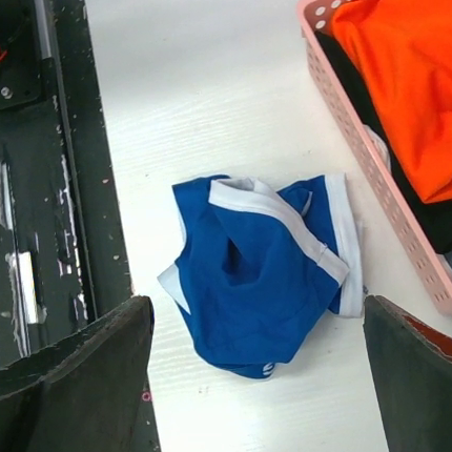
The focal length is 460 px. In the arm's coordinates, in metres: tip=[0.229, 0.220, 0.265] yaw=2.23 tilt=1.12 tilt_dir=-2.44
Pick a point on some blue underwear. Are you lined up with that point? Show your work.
Blue underwear: pixel (257, 309)
Going straight down, the gripper lands at: (282, 334)
Error right in the image ≈ -0.020 m
Error up in the image ≈ 0.019 m
Image right, in the arm's axes = (cos(yaw), sin(yaw)) = (cos(2.23), sin(2.23)) = (-0.612, 0.790)
Image up, in the arm's axes = (-sin(yaw), cos(yaw)) = (-0.790, -0.612)
Move = error right * image right + error up * image up = -0.020 * (-0.612, 0.790) + 0.019 * (-0.790, -0.612) = (-0.003, -0.027) m
New position = tip + move = (0.229, 0.220) + (-0.003, -0.027) = (0.226, 0.193) m
Distance to move = sqrt((-0.003)^2 + (-0.027)^2) = 0.027 m
Lined up (within 0.02 m)? 0.027 >= 0.02, so no
